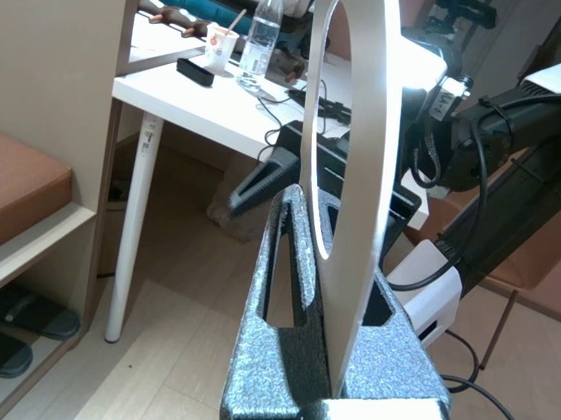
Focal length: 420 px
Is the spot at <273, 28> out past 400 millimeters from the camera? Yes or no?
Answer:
Yes
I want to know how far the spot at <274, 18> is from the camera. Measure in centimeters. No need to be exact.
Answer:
90 centimeters
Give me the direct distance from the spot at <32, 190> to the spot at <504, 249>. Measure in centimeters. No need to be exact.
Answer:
75 centimeters
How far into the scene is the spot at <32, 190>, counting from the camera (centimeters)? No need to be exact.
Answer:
74 centimeters
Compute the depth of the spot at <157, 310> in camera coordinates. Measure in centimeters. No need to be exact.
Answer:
125 centimeters
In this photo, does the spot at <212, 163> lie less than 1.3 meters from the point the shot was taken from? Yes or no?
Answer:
No
